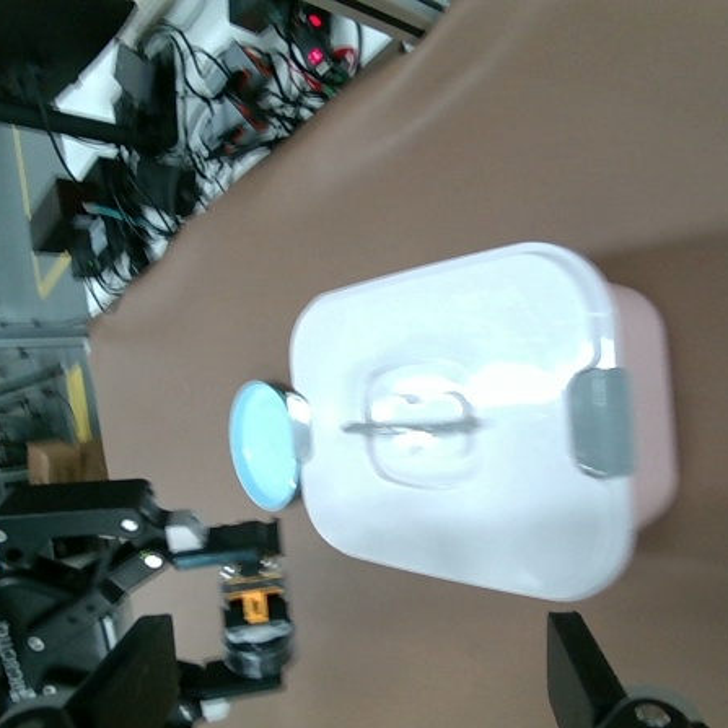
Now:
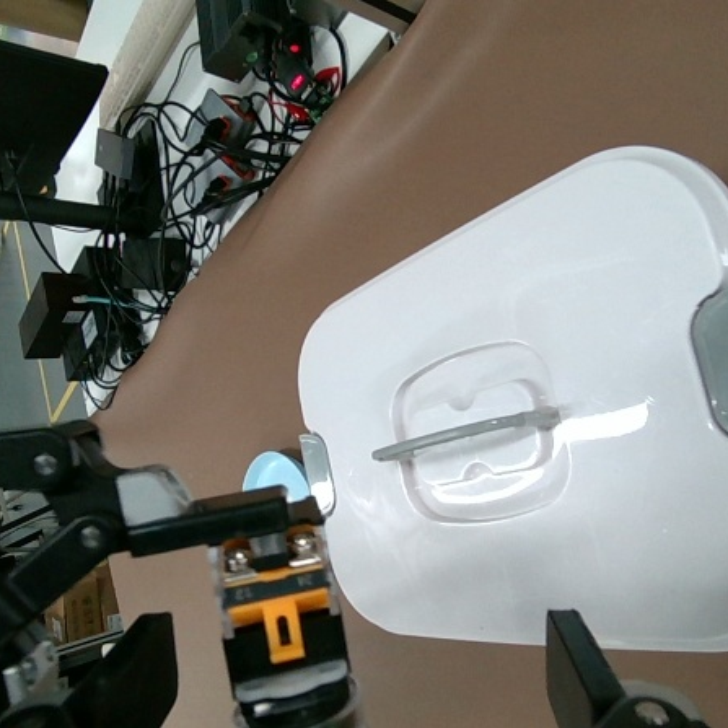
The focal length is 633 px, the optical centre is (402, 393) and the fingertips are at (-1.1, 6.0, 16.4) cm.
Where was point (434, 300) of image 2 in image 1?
[401, 317]
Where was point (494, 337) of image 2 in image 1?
[441, 358]
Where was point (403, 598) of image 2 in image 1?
[355, 530]
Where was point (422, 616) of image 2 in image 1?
[366, 545]
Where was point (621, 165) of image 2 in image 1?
[539, 259]
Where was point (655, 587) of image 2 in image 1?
[523, 554]
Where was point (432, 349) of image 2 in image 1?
[396, 354]
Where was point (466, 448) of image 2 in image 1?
[413, 434]
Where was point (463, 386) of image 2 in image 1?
[415, 387]
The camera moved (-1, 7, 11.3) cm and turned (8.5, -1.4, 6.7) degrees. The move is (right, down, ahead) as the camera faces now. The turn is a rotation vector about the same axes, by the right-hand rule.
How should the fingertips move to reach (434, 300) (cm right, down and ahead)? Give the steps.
Match in image 1: (401, 317)
Lens distortion: small
Corrected for the turn = (401, 317) rotated by (-8.5, 1.4, -6.7) degrees = (413, 411)
Parallax in y = 411 - 300 = 111 px
Pixels from centre = 411 - 393 = 18 px
Depth = (focal length * move down - pixels from centre * move ahead) / parallax = (633 * 7 - 18 * 11.3) / 111 = (4431 - 203.4) / 111 = 4227.6 / 111 = 38.1 cm
Right of the camera = (x - centre x) * depth / focal length = (434 - 402) * 38.1 / 633 = 1.9 cm
Down from the camera = (y - centre y) * depth / focal length = (300 - 393) * 38.1 / 633 = -5.6 cm
From the fingertips = (right, down, depth) - fingertips = (1.9, -5.6, 38.1) - (-1.1, 6.0, 16.4) = (3.0, -11.6, 21.7) cm
Between the fingers? no
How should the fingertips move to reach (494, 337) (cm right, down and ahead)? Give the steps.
Match in image 1: (441, 358)
Lens distortion: small
Corrected for the turn = (441, 358) rotated by (-8.5, 1.4, -6.7) degrees = (458, 447)
Parallax in y = 447 - 337 = 110 px
Pixels from centre = 447 - 393 = 54 px
Depth = (focal length * move down - pixels from centre * move ahead) / parallax = (633 * 7 - 54 * 11.3) / 110 = (4431 - 610.2) / 110 = 3820.8 / 110 = 34.7 cm
Right of the camera = (x - centre x) * depth / focal length = (494 - 402) * 34.7 / 633 = 5.0 cm
Down from the camera = (y - centre y) * depth / focal length = (337 - 393) * 34.7 / 633 = -3.1 cm
From the fingertips = (right, down, depth) - fingertips = (5.0, -3.1, 34.7) - (-1.1, 6.0, 16.4) = (6.1, -9.1, 18.3) cm
Between the fingers? no
